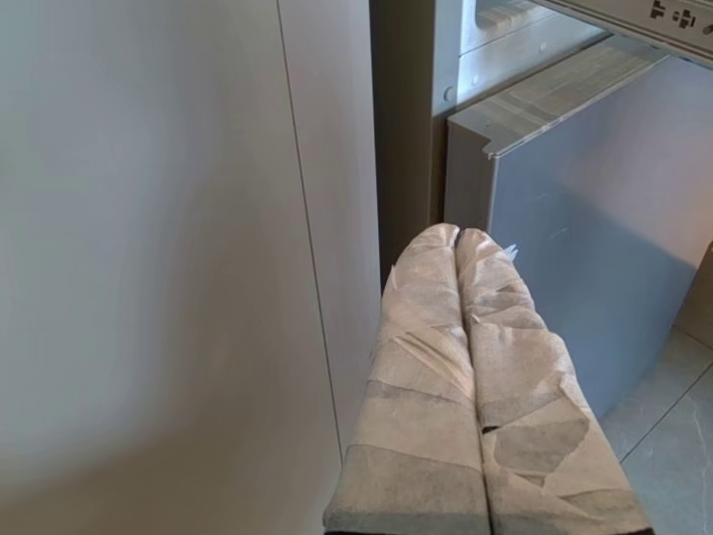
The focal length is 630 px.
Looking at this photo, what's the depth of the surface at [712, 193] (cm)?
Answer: About 84.9 centimetres from the camera.
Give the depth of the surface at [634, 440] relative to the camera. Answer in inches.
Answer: Looks like 44.2 inches.
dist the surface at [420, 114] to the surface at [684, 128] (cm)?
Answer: 34.1 centimetres or so.
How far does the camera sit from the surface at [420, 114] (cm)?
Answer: I'd estimate 46.7 centimetres.
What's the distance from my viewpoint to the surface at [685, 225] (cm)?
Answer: 83.1 centimetres from the camera.
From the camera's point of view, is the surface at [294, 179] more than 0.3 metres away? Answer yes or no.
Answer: yes
